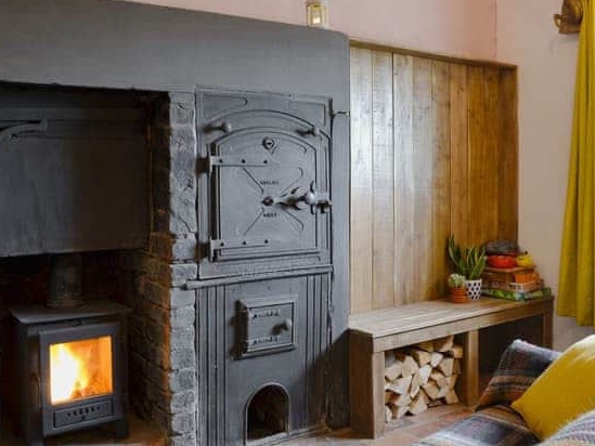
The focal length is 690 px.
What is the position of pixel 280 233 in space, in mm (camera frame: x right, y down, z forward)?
(-76, 45, 3027)

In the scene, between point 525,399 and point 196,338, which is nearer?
point 525,399

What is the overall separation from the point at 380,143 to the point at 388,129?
0.31ft

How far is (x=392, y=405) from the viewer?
3381 mm

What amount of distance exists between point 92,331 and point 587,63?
9.26ft

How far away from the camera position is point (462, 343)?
3597mm

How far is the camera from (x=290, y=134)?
3046mm

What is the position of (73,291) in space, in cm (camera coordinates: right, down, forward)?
(-92, 28, 285)

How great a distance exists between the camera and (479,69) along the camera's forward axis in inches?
161

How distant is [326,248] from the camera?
10.5 ft

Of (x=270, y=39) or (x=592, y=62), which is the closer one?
(x=270, y=39)

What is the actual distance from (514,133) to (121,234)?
8.14 ft

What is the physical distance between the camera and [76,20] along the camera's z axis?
2.48 metres

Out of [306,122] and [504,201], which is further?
[504,201]

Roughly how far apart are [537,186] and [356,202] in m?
1.23

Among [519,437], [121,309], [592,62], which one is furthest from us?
[592,62]

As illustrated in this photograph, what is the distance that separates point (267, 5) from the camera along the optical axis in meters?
3.23

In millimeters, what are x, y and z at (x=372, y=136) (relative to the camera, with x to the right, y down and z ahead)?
(394, -454, 3600)

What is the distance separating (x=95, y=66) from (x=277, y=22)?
94 centimetres

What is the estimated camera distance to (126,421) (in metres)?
2.81

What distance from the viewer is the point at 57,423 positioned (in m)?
2.64

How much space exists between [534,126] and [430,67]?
0.74 metres

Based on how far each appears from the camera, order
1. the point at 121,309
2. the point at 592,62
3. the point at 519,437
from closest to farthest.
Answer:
the point at 519,437
the point at 121,309
the point at 592,62
